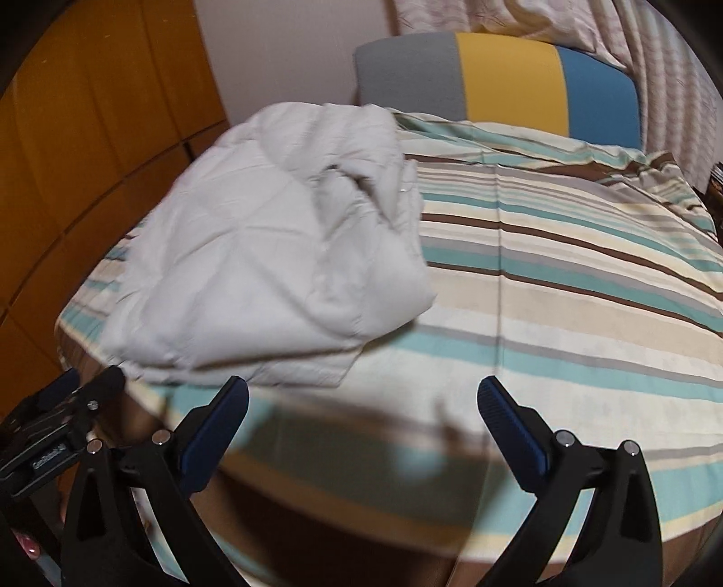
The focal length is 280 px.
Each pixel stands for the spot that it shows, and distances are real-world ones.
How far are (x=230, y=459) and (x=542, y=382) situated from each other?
0.715 ft

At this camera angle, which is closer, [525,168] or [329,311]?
[329,311]

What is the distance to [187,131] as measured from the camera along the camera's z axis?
1.062m

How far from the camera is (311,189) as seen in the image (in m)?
0.189

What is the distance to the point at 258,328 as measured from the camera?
5.82 inches

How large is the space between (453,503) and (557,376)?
0.366 feet

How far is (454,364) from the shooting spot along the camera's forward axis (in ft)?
0.590

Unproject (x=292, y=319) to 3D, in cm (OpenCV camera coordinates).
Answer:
(-3.8, 0.8, 15.1)

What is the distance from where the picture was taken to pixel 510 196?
32.3cm

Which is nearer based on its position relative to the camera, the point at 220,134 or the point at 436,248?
the point at 436,248

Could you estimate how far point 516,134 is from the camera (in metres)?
0.678

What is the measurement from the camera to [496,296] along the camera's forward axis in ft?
0.703

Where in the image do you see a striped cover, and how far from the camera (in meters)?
[564, 289], 0.206 meters

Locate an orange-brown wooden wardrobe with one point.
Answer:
(104, 118)

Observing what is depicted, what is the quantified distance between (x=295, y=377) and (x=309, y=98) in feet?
4.852

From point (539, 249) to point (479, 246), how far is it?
0.228 feet

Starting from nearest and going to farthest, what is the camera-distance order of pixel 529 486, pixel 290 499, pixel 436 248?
1. pixel 529 486
2. pixel 290 499
3. pixel 436 248

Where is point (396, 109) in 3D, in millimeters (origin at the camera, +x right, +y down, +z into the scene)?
(127, -684, 803)

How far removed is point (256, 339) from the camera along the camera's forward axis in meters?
0.149
